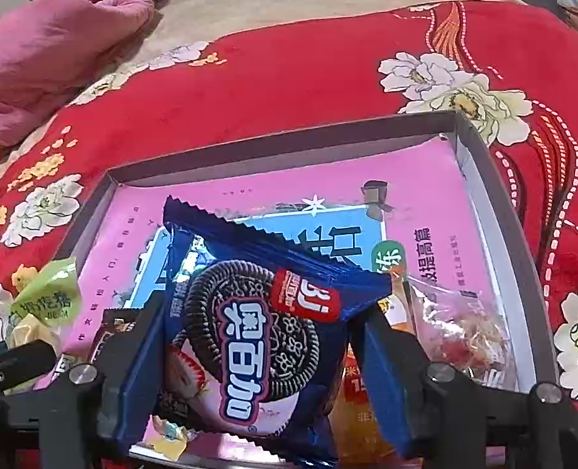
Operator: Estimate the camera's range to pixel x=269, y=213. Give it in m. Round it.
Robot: 0.27 m
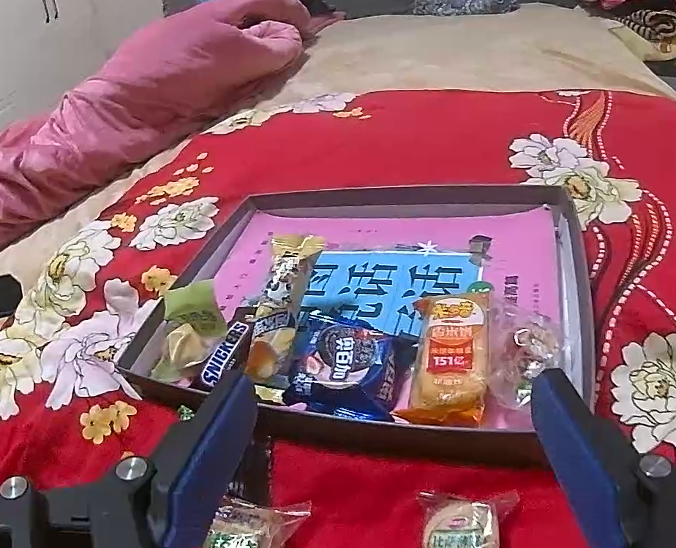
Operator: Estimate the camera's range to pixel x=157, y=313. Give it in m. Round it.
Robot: 0.34 m
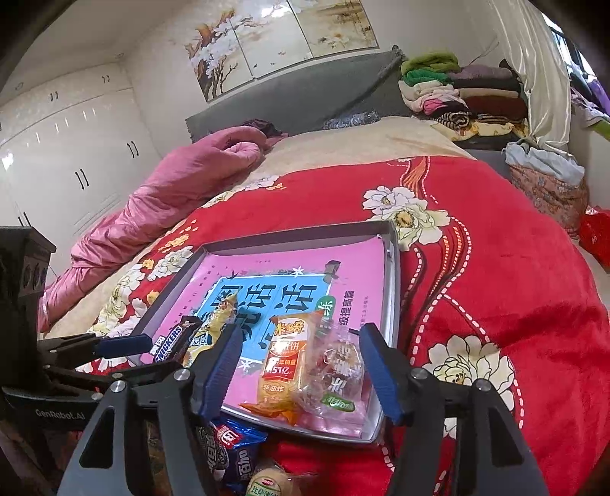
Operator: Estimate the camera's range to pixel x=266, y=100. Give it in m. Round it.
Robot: 1.69 m
